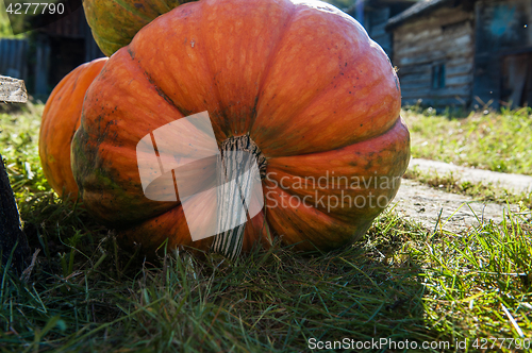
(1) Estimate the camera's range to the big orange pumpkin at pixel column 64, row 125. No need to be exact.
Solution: around 1.25 metres
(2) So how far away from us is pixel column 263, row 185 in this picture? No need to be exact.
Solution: around 1.02 metres
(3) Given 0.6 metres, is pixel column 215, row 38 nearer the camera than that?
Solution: no
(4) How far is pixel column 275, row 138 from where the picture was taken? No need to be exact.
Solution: around 0.96 metres
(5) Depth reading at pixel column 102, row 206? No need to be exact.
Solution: around 1.01 metres
